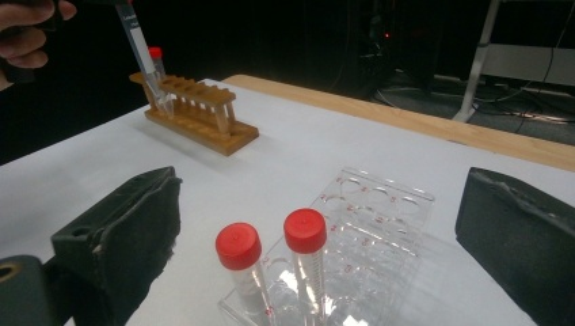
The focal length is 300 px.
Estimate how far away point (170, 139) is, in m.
0.49
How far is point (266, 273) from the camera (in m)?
0.19
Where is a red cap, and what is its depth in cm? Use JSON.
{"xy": [304, 224], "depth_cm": 14.4}
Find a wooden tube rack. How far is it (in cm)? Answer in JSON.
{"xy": [204, 121], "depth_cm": 49.5}
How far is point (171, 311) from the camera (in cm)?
24.6
